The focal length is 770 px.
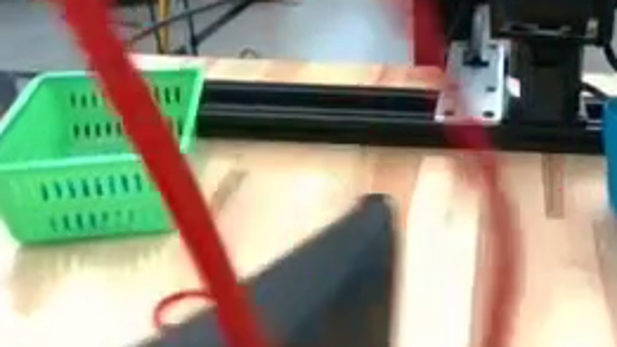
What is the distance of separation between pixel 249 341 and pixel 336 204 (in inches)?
17.35

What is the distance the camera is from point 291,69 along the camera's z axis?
72.1cm

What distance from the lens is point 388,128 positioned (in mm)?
578

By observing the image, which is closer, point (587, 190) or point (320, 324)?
point (320, 324)

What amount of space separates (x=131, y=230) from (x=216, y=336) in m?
0.43

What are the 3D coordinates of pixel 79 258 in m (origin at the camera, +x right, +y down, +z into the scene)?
(-0.124, 0.046, 0.476)

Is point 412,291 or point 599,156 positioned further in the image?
point 599,156

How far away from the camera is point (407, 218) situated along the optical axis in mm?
487

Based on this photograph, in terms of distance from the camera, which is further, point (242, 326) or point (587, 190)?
point (587, 190)

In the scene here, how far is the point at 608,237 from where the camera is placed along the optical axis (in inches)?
17.57

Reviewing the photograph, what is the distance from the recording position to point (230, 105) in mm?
633

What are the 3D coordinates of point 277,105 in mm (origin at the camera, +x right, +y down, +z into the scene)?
(-22, -55, 630)

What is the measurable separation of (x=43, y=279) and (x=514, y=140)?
0.32 metres

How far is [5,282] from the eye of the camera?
1.521 ft

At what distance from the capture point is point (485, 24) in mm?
699

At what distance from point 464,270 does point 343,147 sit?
0.581 feet

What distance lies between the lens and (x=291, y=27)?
136.09 inches

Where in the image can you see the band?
(107, 43)
